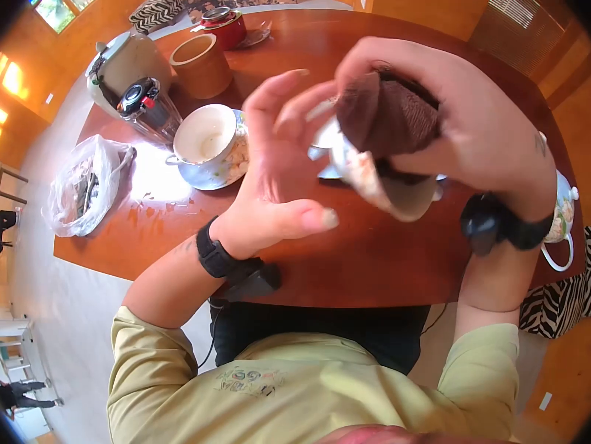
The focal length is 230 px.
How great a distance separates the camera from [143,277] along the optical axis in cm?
24.1

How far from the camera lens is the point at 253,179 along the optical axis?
0.17 m

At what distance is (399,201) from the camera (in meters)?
0.16

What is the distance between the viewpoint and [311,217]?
0.12 metres

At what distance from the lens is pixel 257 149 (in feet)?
0.55

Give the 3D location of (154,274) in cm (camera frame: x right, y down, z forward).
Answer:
(-17.5, 6.4, 23.7)

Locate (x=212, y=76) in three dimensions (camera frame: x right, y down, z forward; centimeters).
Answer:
(-15.4, -26.9, 33.6)

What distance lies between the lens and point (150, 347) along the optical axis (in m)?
0.21

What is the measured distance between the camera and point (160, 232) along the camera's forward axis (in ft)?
1.11

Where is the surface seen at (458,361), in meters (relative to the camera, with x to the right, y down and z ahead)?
(0.212, 0.180, 0.196)

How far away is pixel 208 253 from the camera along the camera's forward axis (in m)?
0.21

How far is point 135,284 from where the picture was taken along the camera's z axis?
24.3 cm
